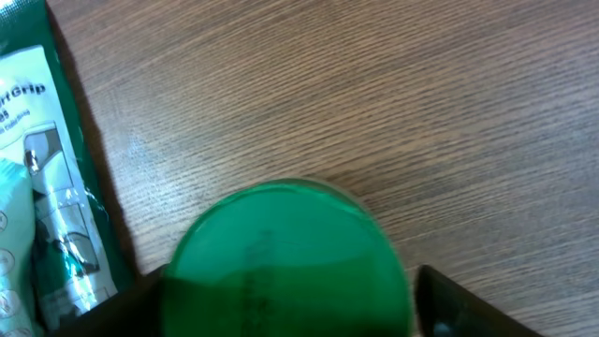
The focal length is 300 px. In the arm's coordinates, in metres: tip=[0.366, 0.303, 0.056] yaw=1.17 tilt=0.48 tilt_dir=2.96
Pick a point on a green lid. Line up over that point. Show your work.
Green lid: at (284, 270)
Spot straight below the gripper: (296, 279)
Gap right in the picture ≈ -0.001 m
Gap up in the picture ≈ 0.008 m
Picture right, in the arm's axes = (cos(yaw), sin(yaw)) = (cos(1.17), sin(1.17)) = (0.390, 0.921)
Picture up, in the arm's axes = (-sin(yaw), cos(yaw)) = (-0.921, 0.390)
Move = gap right × picture right + gap up × picture up = -0.001 × (0.390, 0.921) + 0.008 × (-0.921, 0.390) = (-0.008, 0.002) m
Target = tip + move = (0.366, 0.303) + (-0.008, 0.002) = (0.358, 0.305) m
Distance to move = √((-0.008)² + 0.002²) = 0.008 m
Already lined up (within 0.02 m)? 0.008 < 0.02, so yes
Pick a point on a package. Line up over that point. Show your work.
Package: at (81, 272)
Spot straight below the gripper: (296, 279)
Gap right in the picture ≈ -0.116 m
Gap up in the picture ≈ -0.018 m (measured parallel to the ground, though from here the point appears above the landing spot)
Picture right, in the arm's axes = (cos(yaw), sin(yaw)) = (cos(1.17), sin(1.17)) = (0.390, 0.921)
Picture up, in the arm's axes = (-sin(yaw), cos(yaw)) = (-0.921, 0.390)
Move = gap right × picture right + gap up × picture up = -0.116 × (0.390, 0.921) + (-0.018) × (-0.921, 0.390) = (-0.029, -0.114) m
Target = tip + move = (0.366, 0.303) + (-0.029, -0.114) = (0.337, 0.189) m
Distance to move = √((-0.029)² + (-0.114)²) = 0.118 m
Already lined up (within 0.02 m)? 0.118 ≥ 0.02, so no
